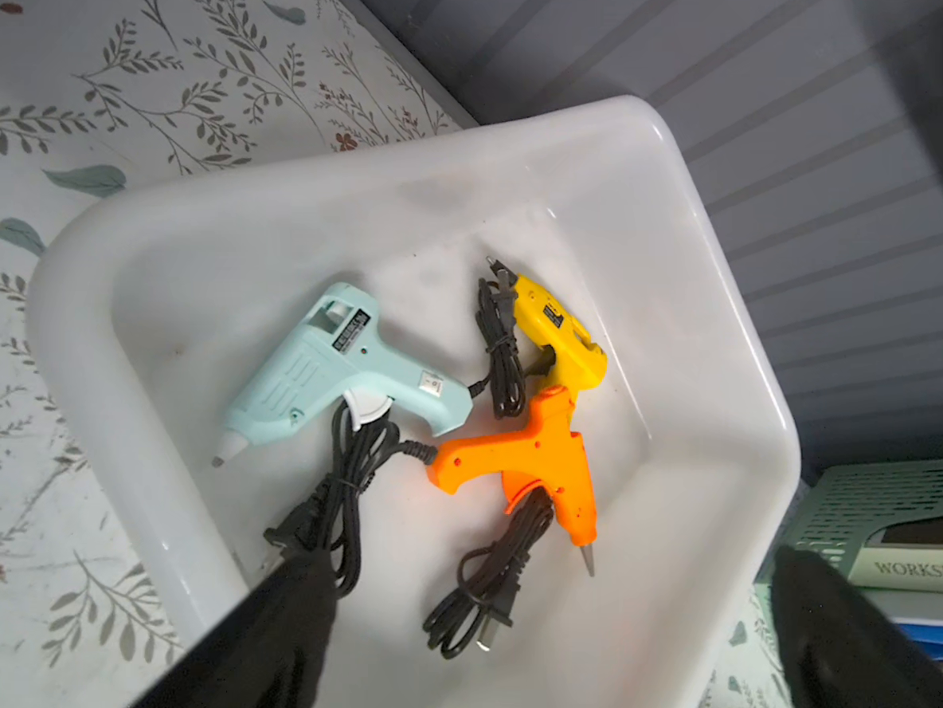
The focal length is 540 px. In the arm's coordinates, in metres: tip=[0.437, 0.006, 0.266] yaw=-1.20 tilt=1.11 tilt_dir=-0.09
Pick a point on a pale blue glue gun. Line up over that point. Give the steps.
Pale blue glue gun: pixel (331, 359)
Going straight down, the gripper lands at: (209, 566)
Gap right in the image: about 0.031 m
Gap up in the image: about 0.096 m
Image right, in the arm's axes = (cos(yaw), sin(yaw)) = (cos(-1.20), sin(-1.20)) = (0.362, -0.932)
Image up, in the arm's axes = (-sin(yaw), cos(yaw)) = (0.932, 0.362)
Move = gap right * image right + gap up * image up = 0.031 * (0.362, -0.932) + 0.096 * (0.932, 0.362) = (0.101, 0.006) m
Target = tip + move = (0.437, 0.006) + (0.101, 0.006) = (0.538, 0.012) m
Length of the move = sqrt(0.101^2 + 0.006^2) = 0.101 m
Already lined up (within 0.02 m)? 0.101 >= 0.02, so no
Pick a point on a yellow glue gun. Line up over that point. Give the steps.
Yellow glue gun: pixel (581, 366)
Going straight down, the gripper lands at: (209, 566)
Gap right in the image: about 0.225 m
Gap up in the image: about 0.131 m
Image right, in the arm's axes = (cos(yaw), sin(yaw)) = (cos(-1.20), sin(-1.20)) = (0.362, -0.932)
Image up, in the arm's axes = (-sin(yaw), cos(yaw)) = (0.932, 0.362)
Move = gap right * image right + gap up * image up = 0.225 * (0.362, -0.932) + 0.131 * (0.932, 0.362) = (0.204, -0.162) m
Target = tip + move = (0.437, 0.006) + (0.204, -0.162) = (0.641, -0.156) m
Length of the move = sqrt(0.204^2 + (-0.162)^2) = 0.260 m
Already lined up (within 0.02 m)? 0.260 >= 0.02, so no
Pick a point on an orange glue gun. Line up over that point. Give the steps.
Orange glue gun: pixel (538, 456)
Going straight down, the gripper lands at: (209, 566)
Gap right in the image: about 0.173 m
Gap up in the image: about 0.061 m
Image right, in the arm's axes = (cos(yaw), sin(yaw)) = (cos(-1.20), sin(-1.20)) = (0.362, -0.932)
Image up, in the arm's axes = (-sin(yaw), cos(yaw)) = (0.932, 0.362)
Move = gap right * image right + gap up * image up = 0.173 * (0.362, -0.932) + 0.061 * (0.932, 0.362) = (0.119, -0.139) m
Target = tip + move = (0.437, 0.006) + (0.119, -0.139) = (0.556, -0.133) m
Length of the move = sqrt(0.119^2 + (-0.139)^2) = 0.183 m
Already lined up (within 0.02 m)? 0.183 >= 0.02, so no
